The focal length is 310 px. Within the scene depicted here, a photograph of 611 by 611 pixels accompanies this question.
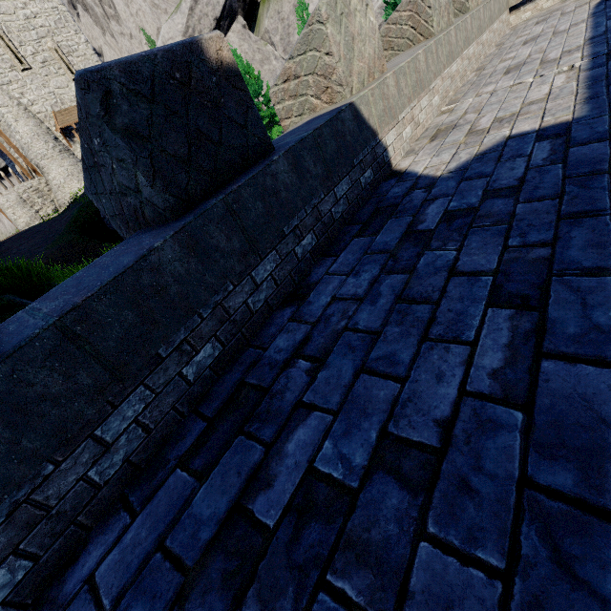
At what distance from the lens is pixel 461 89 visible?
6320mm

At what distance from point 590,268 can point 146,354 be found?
2706 mm

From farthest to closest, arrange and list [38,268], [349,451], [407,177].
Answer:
1. [38,268]
2. [407,177]
3. [349,451]

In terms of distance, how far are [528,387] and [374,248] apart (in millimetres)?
1786

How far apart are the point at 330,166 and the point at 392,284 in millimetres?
1678

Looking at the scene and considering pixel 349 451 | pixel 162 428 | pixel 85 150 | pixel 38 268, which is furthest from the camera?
pixel 38 268

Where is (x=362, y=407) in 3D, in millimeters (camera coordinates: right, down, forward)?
(311, 556, 1672)

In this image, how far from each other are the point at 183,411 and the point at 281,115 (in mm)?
4372

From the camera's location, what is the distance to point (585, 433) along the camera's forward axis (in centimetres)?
118

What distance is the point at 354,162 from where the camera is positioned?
3.64m

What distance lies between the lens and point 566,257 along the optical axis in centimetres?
187

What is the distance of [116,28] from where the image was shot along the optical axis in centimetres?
4578

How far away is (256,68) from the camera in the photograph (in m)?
37.3

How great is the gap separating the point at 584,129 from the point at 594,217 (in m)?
1.67

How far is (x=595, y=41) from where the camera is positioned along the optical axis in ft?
16.5

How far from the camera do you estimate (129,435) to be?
6.31 ft

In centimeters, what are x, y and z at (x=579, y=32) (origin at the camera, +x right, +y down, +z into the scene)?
(520, -518, 581)

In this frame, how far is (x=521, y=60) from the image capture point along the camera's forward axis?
606 cm

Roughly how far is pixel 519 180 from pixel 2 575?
4417mm

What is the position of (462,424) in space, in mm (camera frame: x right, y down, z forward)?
(718, 543, 1396)

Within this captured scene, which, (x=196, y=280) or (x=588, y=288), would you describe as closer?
(x=588, y=288)

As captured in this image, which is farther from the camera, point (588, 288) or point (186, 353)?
point (186, 353)

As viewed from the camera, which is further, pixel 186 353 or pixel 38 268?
pixel 38 268
